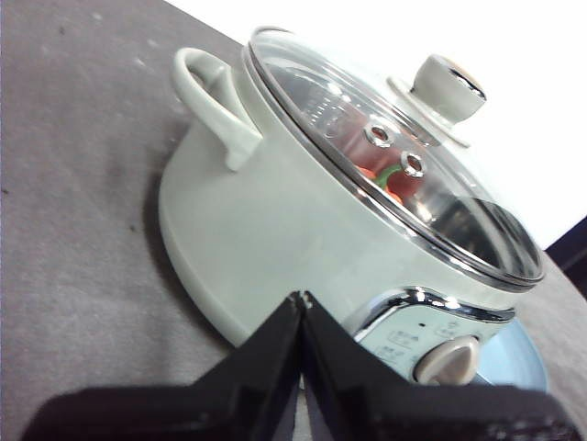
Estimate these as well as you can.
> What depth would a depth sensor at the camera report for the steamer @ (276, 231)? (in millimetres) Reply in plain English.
204 millimetres from the camera.
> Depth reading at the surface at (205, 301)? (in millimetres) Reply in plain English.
The camera is 238 millimetres from the surface at (205, 301).
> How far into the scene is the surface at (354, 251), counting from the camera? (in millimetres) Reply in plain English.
Approximately 191 millimetres.
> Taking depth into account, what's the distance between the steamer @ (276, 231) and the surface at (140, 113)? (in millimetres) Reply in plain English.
I get 246 millimetres.
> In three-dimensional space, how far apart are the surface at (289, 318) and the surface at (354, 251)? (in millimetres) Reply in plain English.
About 87 millimetres, straight-line.
